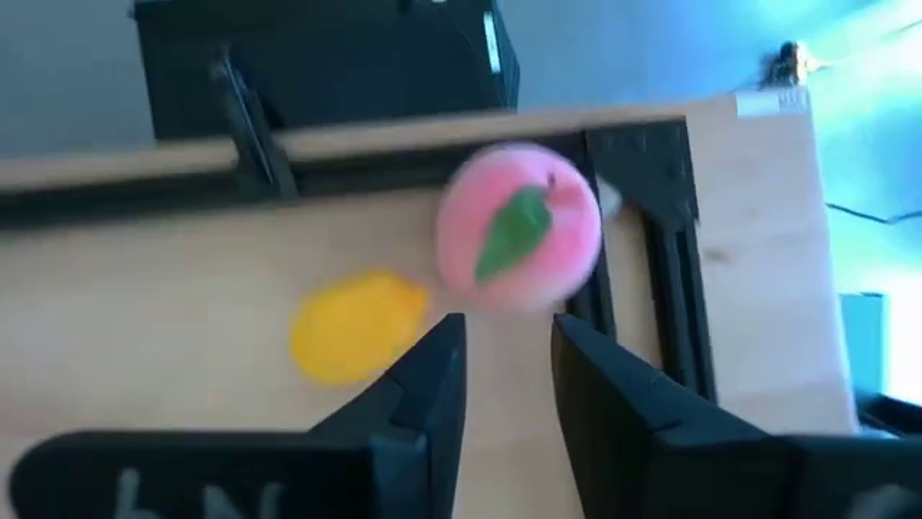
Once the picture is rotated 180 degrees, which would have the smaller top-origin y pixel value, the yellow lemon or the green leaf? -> the yellow lemon
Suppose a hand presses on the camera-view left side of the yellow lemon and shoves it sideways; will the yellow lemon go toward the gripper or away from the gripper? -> toward the gripper
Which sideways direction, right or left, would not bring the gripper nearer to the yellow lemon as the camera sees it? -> right
